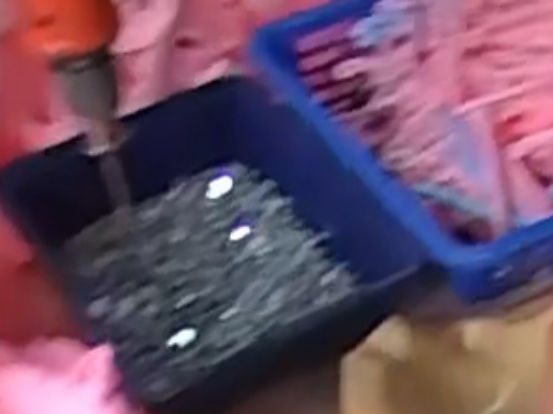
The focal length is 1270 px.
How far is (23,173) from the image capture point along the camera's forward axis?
1.979 feet

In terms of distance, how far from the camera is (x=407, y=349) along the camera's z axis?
20.64 inches

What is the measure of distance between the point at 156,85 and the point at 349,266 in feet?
0.42

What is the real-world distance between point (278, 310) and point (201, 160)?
93 millimetres

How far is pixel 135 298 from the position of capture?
0.60m

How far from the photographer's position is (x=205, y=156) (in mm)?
637

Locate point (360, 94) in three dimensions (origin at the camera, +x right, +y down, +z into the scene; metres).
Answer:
(0.044, -0.059, 0.660)

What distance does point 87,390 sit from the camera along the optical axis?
43.1cm

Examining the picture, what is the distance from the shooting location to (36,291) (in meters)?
0.61

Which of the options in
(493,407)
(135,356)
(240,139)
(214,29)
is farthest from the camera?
(214,29)

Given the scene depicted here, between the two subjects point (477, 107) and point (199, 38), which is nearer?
point (477, 107)

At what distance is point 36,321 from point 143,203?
3.00 inches

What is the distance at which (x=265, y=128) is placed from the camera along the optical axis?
0.65 meters

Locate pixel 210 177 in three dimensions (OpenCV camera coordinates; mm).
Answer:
(-32, -15, 632)

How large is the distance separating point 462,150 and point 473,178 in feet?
0.05

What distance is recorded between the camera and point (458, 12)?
629mm

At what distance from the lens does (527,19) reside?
2.012 feet

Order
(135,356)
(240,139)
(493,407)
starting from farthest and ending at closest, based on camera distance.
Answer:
(240,139), (135,356), (493,407)

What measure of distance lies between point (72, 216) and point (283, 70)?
0.13 metres

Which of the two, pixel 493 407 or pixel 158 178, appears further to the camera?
pixel 158 178

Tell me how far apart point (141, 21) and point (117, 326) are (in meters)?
0.14

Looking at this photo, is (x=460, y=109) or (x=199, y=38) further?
(x=199, y=38)

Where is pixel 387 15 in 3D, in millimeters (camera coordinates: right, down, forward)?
(57, -100, 659)
